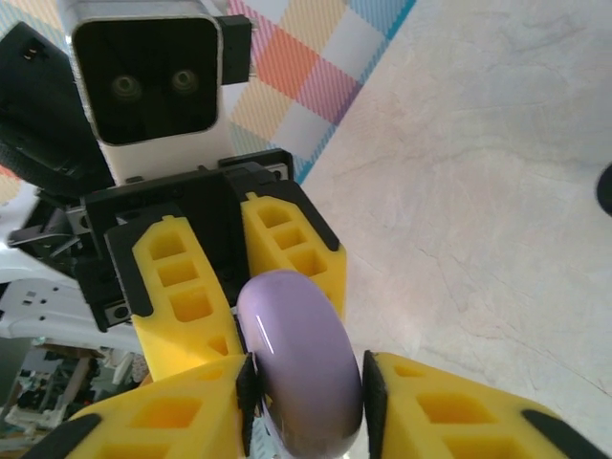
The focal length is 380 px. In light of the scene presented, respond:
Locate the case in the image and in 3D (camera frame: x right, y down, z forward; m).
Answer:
[298,363], at (-0.001, 0.029, 0.082)

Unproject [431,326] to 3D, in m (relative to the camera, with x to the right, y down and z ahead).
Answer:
(0.119, 0.088, 0.344)

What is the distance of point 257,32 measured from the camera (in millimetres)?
611

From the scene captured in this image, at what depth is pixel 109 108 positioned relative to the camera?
11.6cm

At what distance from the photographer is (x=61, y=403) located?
3038mm

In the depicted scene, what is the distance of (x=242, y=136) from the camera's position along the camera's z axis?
0.690m

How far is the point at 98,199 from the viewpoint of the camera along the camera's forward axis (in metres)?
0.135

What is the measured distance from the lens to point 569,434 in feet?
0.181

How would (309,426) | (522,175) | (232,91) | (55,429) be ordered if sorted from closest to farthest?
(55,429) < (309,426) < (522,175) < (232,91)

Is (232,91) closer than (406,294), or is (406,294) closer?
(406,294)

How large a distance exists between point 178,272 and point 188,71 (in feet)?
0.208

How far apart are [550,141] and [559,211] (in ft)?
0.221

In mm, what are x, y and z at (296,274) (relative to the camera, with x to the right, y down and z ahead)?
(-1, 11, 95)

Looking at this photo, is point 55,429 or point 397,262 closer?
point 55,429

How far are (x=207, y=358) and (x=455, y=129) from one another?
0.394 meters

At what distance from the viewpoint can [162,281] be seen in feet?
0.372

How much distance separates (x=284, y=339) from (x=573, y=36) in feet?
1.292

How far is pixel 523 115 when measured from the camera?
341 millimetres
